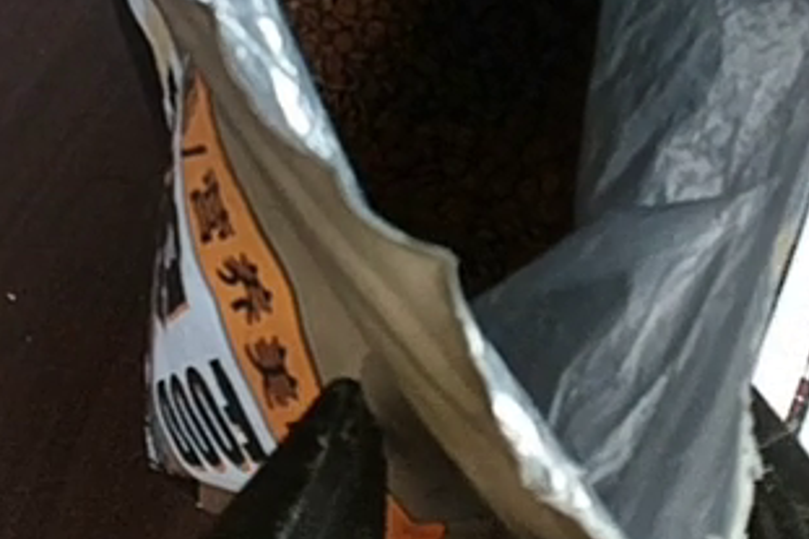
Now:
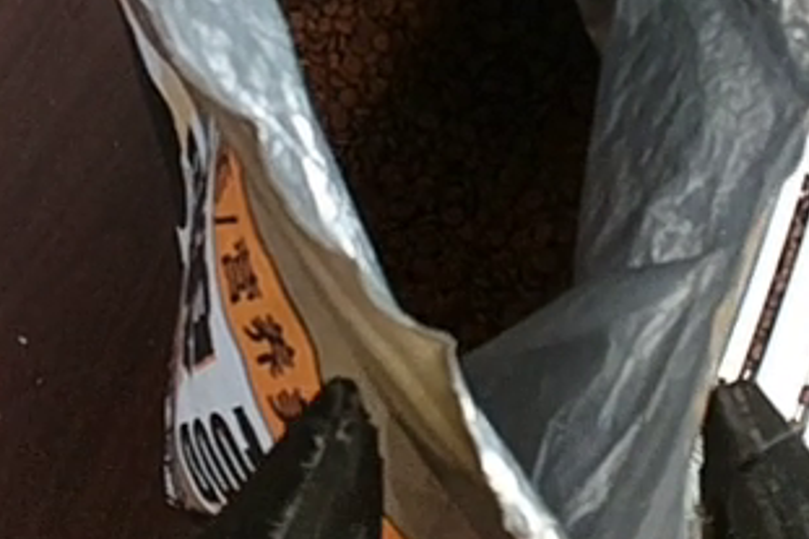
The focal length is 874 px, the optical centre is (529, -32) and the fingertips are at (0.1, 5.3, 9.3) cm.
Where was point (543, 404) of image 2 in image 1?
[556, 354]
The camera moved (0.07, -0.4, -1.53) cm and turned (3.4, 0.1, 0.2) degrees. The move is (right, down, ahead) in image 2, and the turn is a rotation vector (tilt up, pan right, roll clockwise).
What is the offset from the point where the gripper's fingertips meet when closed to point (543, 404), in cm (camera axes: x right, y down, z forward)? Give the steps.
In image 1: (556, 354)
Lens distortion: too large to triangulate
Depth by eye: about 12.1 cm
Right of the camera: about 0.2 cm
Down from the camera: about 6.6 cm
Offset = (right, down, depth) - fingertips = (0.2, 6.6, 12.1) - (0.1, 5.3, 9.3) = (0.1, 1.3, 2.8) cm
Between the fingers? no
